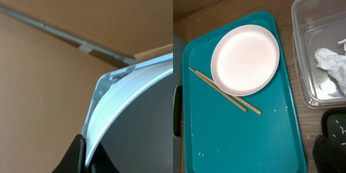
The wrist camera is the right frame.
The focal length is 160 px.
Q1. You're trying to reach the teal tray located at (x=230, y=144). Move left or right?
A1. left

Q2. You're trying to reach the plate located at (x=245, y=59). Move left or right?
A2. right

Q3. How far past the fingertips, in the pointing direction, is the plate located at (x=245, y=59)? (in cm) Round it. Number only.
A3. 33

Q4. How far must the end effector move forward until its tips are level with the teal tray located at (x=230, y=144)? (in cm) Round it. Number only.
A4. 21

